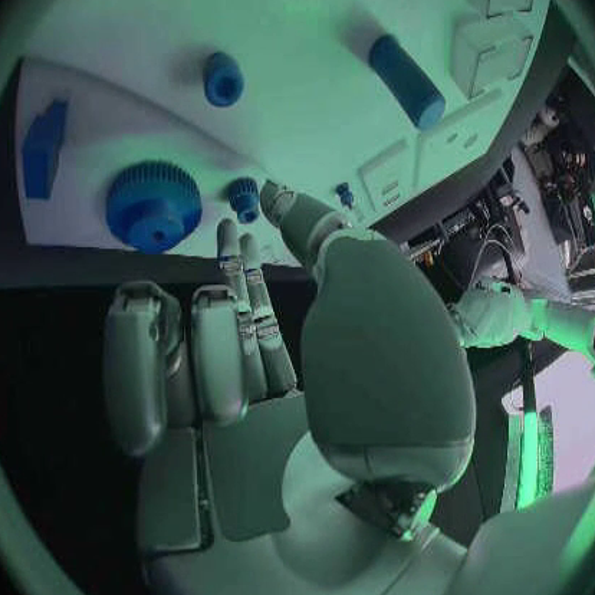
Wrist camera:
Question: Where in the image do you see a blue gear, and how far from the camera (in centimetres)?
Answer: [151, 204], 8.7 centimeters

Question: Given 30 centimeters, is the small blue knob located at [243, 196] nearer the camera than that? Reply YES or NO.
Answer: YES

